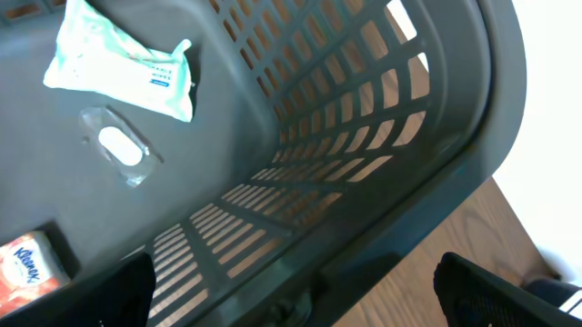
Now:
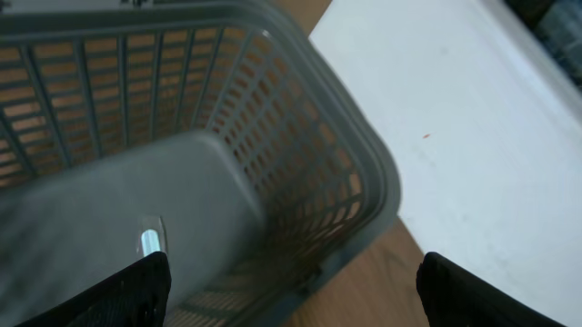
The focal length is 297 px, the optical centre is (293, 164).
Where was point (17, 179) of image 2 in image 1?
out of view
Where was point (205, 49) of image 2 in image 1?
out of view
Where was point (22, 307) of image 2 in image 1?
out of view
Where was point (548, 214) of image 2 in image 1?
out of view
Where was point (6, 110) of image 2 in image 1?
out of view
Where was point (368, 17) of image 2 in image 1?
out of view
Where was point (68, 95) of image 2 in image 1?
out of view
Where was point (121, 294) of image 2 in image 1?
on the gripper
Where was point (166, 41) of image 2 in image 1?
out of view
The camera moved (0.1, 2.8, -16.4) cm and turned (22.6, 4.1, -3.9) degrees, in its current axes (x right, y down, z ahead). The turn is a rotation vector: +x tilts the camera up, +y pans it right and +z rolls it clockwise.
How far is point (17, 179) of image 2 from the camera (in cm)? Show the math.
Match in image 1: out of view, so can't triangulate
Estimated depth: about 34.3 cm
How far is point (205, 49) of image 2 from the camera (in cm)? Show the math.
Match in image 1: out of view, so can't triangulate
Estimated depth: about 37.0 cm
